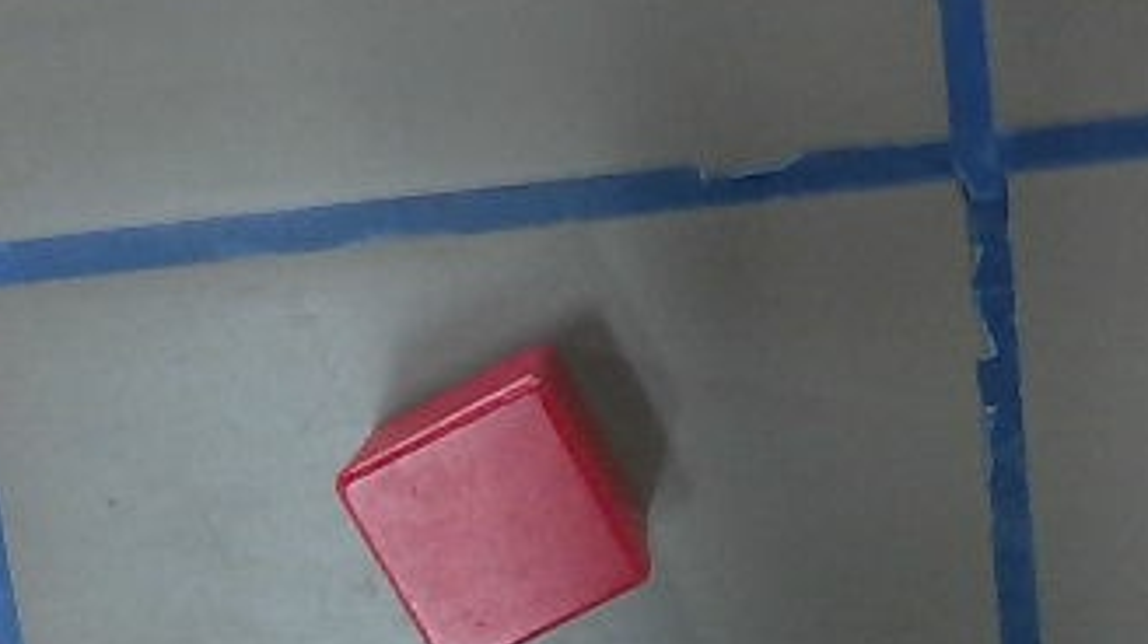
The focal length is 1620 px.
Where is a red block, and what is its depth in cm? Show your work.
Pixel: (498, 523)
Endpoints: (436, 401), (552, 628)
Apparent size = √((552 − 436)² + (628 − 401)²) = 255 px
Physical size ≈ 5.3 cm
Distance from the camera = focal length × physical size / apparent size = 1620 × 5.3 / 255 = 33.7 cm
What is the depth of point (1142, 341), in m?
0.375
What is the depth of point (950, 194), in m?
0.368
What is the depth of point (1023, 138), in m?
0.366
